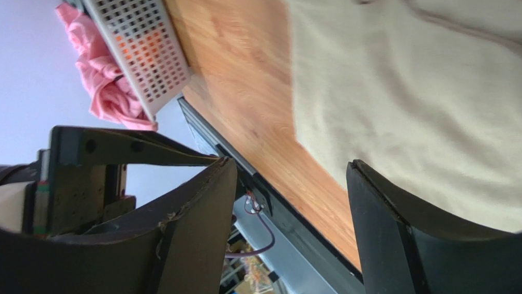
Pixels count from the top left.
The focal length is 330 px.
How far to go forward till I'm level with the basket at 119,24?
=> 330 mm
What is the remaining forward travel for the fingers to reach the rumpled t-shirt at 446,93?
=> 50 mm
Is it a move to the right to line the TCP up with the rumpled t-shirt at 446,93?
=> yes
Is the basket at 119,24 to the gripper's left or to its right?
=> left
